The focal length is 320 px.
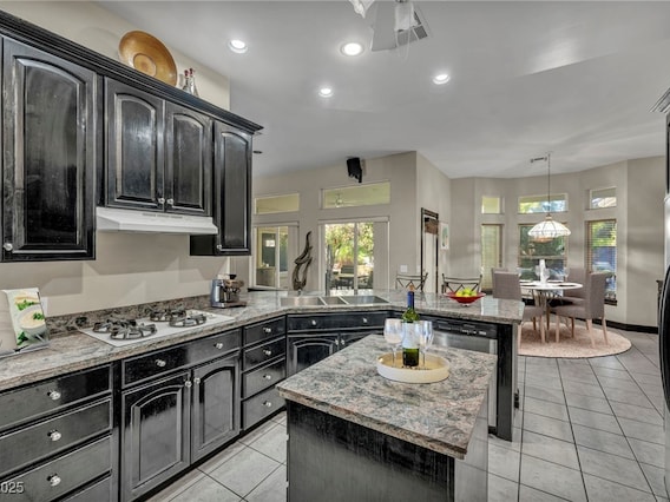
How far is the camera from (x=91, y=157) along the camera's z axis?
185 cm

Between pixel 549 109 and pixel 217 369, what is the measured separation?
4.26 m

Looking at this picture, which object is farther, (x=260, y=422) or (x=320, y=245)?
(x=320, y=245)

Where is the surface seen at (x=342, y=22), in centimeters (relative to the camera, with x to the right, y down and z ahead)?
(5, -156, 221)

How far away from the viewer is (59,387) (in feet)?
4.68

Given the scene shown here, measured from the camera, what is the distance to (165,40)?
8.13 ft

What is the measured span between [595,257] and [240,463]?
7.25 meters

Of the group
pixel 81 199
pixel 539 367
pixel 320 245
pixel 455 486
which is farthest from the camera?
pixel 320 245

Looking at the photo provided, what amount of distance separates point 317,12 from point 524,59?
171cm

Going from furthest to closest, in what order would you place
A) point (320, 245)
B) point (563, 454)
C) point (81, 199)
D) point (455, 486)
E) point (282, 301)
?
1. point (320, 245)
2. point (282, 301)
3. point (563, 454)
4. point (81, 199)
5. point (455, 486)

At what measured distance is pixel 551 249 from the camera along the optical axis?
7022mm

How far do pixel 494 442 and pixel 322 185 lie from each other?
4.84m

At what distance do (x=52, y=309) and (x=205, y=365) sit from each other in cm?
95

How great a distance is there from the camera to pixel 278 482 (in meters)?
1.99

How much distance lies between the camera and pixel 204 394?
6.76ft

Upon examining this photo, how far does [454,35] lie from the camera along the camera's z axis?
2319mm

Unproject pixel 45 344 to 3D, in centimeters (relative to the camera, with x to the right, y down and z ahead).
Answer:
(-148, 48, 165)

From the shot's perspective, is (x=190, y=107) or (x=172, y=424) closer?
(x=172, y=424)

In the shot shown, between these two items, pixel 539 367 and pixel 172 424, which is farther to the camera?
pixel 539 367

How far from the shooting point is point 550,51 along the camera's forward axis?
2.49 m

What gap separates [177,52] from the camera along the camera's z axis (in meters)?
2.60

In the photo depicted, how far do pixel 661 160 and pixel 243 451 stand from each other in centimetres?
738

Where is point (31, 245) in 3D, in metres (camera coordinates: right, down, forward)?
(-1.53, -0.03, 1.63)
